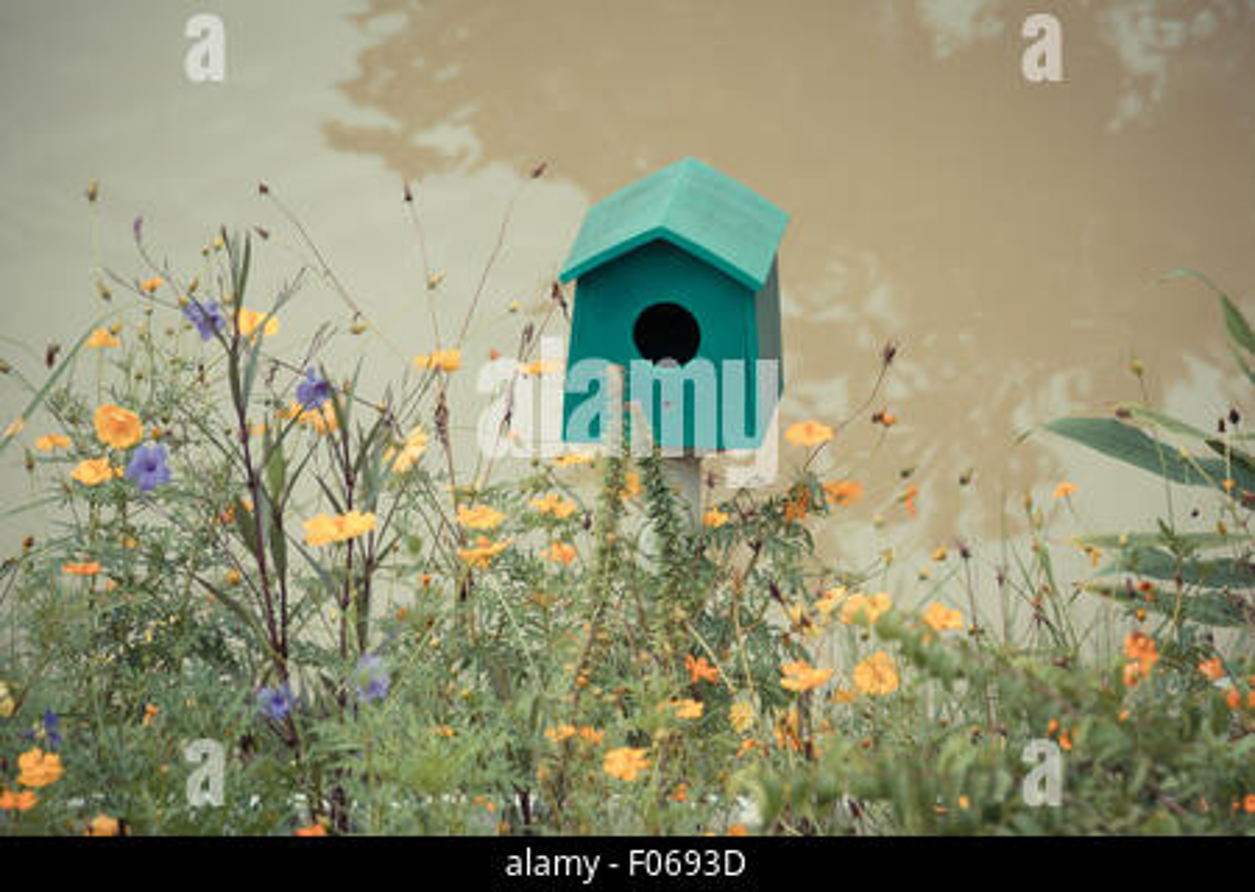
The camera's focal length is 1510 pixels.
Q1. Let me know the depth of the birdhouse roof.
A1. Estimated at 46.2 inches.

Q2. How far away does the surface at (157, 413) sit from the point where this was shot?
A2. 43.0 inches from the camera.

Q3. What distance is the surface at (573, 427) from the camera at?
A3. The surface at (573, 427) sits about 47.2 inches away.

